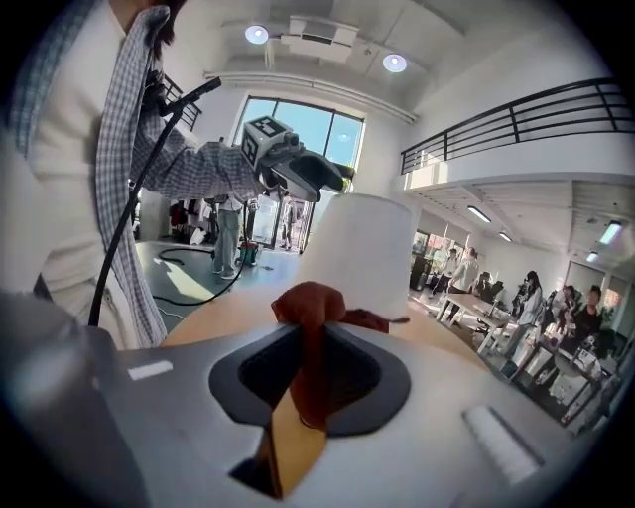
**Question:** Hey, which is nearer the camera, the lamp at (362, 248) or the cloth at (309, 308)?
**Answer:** cloth

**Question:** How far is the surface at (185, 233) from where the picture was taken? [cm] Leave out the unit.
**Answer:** 294.5

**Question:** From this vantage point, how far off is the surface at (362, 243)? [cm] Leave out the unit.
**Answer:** 17.1

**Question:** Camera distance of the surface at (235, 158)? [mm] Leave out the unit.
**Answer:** 253

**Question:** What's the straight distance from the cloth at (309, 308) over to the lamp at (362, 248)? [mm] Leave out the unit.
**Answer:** 101

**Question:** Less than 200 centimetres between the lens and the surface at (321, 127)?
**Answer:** no

